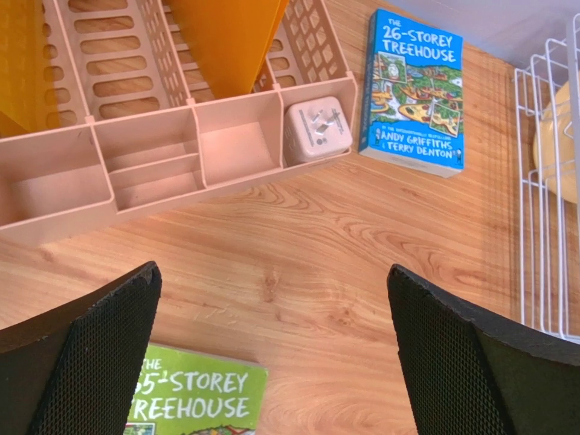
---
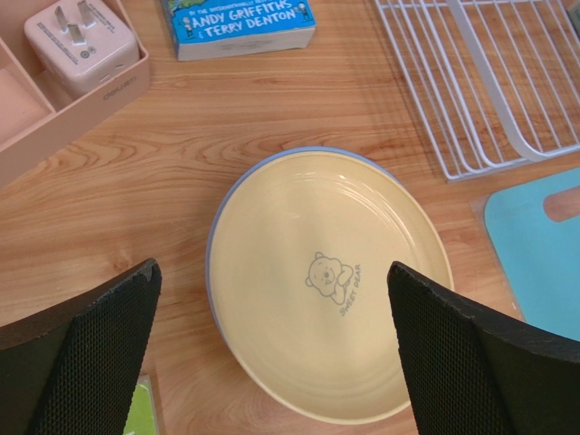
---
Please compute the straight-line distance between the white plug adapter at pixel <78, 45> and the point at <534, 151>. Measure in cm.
Roughly 33.3cm in a straight line.
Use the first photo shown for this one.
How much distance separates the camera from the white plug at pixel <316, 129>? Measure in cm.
Around 39.0cm.
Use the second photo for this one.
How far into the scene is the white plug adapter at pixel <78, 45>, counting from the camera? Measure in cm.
Around 26.2cm.
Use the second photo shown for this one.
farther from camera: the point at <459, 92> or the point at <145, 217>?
The more distant is the point at <459, 92>.
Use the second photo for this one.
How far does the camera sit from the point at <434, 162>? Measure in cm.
40.6cm from the camera.
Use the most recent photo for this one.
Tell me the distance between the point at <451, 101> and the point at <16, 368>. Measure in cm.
The distance is about 46.1cm.
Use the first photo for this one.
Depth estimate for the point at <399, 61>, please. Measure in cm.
50.1cm, roughly.
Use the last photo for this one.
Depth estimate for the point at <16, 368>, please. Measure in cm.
6.4cm from the camera.
